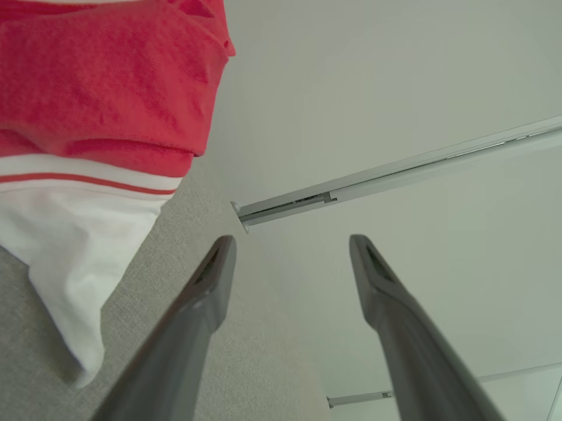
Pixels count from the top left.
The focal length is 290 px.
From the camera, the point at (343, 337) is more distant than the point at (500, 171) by thirty-four centimetres.
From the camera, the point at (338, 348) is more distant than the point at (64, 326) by ninety-six centimetres.
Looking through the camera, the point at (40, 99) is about twelve centimetres away.
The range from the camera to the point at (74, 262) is fourteen centimetres.
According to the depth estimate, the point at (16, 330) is thirteen centimetres from the camera.
